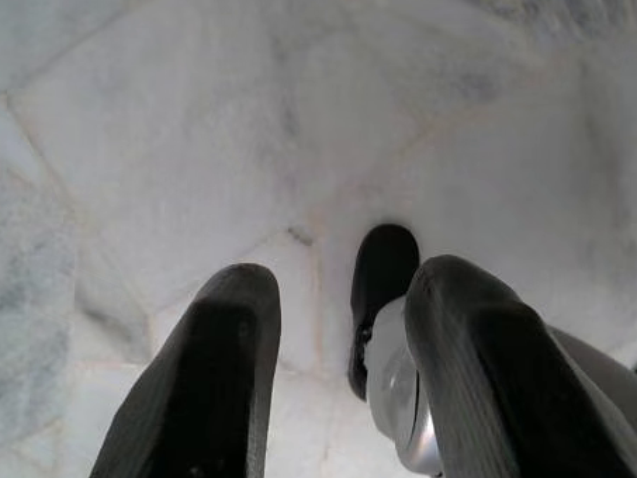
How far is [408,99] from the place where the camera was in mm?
657

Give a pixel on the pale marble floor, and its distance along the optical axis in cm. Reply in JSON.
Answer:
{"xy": [132, 120], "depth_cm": 67.2}

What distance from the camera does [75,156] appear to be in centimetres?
67.5

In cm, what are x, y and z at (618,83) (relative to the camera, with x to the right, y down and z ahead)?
(33.6, -17.4, 65.0)

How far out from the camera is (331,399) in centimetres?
66.4

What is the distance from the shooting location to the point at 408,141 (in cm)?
65.7

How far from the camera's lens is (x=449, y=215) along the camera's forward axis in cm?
65.6

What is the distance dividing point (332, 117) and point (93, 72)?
0.289 metres

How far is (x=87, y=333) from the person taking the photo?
26.61 inches

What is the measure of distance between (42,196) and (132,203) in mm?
111

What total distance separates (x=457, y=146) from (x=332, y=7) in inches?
8.47

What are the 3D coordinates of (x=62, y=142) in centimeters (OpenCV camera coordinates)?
(-30.5, -11.5, 67.5)

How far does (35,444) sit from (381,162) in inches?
21.10

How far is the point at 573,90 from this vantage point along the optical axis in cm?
65.1

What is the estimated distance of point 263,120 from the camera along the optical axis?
666 millimetres
